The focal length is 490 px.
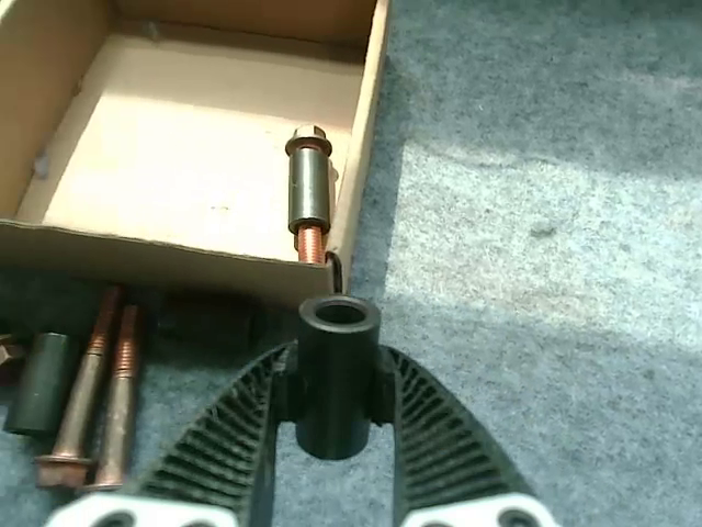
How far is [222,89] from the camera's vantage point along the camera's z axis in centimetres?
24.7

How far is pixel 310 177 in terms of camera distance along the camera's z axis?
0.677 feet

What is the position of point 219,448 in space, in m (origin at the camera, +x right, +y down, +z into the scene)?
(-0.025, 0.032, 0.085)

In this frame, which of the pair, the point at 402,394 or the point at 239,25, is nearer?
the point at 402,394

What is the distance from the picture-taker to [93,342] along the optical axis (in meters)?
0.184

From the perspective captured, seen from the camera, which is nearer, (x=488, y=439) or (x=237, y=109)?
(x=488, y=439)

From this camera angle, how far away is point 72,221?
0.212 metres

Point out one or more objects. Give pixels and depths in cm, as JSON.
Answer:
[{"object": "olive sleeve", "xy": [33, 383], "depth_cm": 17.0}, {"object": "black sleeve", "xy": [337, 328], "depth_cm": 10.0}]

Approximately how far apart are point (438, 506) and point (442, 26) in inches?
10.29

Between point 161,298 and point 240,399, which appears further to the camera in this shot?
point 161,298

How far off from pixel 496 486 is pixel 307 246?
13.4cm

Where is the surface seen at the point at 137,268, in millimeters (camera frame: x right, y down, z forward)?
(-81, 2, 178)

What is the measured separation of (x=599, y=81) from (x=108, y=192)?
24.7 cm

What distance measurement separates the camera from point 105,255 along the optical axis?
0.171 metres

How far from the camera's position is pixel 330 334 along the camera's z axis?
10.0 cm

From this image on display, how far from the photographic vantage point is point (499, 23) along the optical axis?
276 mm

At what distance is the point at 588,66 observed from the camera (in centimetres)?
26.3

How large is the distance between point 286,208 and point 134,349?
0.275 ft
